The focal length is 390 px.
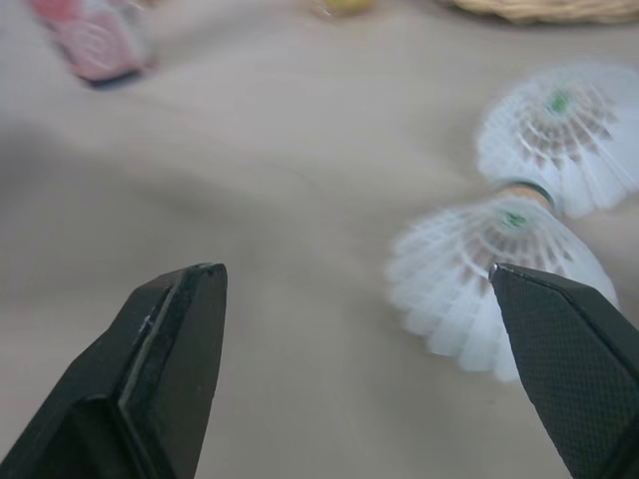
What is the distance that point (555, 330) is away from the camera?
7.4cm

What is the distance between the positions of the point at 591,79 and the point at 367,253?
13.3 centimetres

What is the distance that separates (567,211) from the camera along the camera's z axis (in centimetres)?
15.8

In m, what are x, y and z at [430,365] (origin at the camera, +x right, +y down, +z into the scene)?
(0.034, 0.039, 0.119)

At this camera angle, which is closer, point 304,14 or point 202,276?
point 202,276

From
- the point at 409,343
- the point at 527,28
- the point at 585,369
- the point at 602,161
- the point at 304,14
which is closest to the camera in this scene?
the point at 585,369

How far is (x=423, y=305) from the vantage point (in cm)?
13.8

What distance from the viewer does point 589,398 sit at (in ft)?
0.210

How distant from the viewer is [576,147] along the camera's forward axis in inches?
6.71

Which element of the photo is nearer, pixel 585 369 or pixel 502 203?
pixel 585 369

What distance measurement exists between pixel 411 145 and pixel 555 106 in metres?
0.066

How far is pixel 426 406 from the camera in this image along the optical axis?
0.342ft

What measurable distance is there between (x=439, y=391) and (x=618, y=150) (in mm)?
137

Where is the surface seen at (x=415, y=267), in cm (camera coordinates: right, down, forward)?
(3.6, 1.1, 14.8)

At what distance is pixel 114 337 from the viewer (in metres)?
0.063

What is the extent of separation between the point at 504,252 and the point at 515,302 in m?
0.060

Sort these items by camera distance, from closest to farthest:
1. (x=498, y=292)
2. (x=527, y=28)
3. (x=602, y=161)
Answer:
(x=498, y=292), (x=602, y=161), (x=527, y=28)

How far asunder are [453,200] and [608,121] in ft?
0.253

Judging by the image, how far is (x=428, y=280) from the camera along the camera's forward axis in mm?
144

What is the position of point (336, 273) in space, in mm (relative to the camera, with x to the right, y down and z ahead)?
(6, 13, 151)

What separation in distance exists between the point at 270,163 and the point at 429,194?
84 millimetres

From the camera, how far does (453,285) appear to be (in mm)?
140

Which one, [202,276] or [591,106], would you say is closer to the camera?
[202,276]
